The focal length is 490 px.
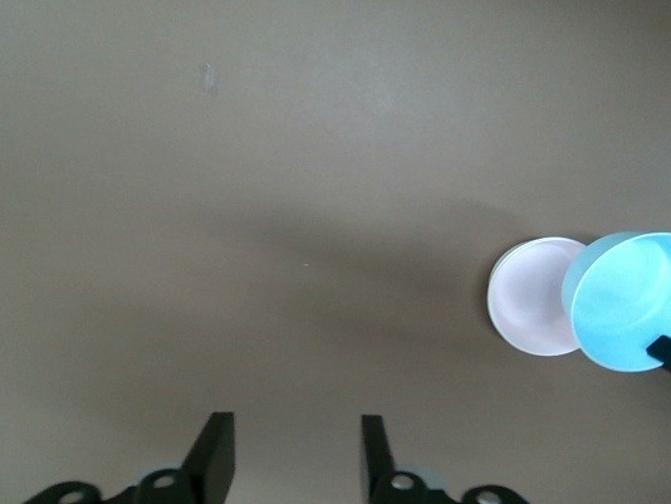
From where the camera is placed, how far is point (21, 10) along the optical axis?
1.625 feet

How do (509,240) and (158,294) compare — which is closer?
(509,240)

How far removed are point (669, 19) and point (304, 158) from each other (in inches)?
14.60

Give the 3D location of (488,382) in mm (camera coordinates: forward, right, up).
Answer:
(556, 174, -149)

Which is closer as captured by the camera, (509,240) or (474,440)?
(509,240)

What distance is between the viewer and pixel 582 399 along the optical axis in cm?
55.4

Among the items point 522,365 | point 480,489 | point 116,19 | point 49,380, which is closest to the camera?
point 480,489

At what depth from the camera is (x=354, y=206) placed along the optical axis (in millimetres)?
521

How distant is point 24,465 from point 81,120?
1.495ft

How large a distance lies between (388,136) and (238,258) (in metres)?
0.210

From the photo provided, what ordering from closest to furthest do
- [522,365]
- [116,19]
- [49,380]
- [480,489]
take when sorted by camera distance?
[480,489] < [116,19] < [522,365] < [49,380]

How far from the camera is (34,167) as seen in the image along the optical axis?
1.744 feet

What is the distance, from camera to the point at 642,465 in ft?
1.864

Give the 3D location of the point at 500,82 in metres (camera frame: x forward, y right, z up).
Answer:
(0.484, 0.163, 0.168)

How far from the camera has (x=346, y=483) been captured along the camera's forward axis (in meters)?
0.597

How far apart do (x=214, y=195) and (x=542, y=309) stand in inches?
14.73

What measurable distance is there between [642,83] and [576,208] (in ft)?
0.433

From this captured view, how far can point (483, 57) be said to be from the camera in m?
0.480

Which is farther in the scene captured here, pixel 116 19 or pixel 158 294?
pixel 158 294

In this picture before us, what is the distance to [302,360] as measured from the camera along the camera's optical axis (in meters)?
0.563

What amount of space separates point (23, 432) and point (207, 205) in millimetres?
395

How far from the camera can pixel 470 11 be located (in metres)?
0.472

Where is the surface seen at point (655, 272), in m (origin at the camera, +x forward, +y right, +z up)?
(0.467, 0.306, -0.019)
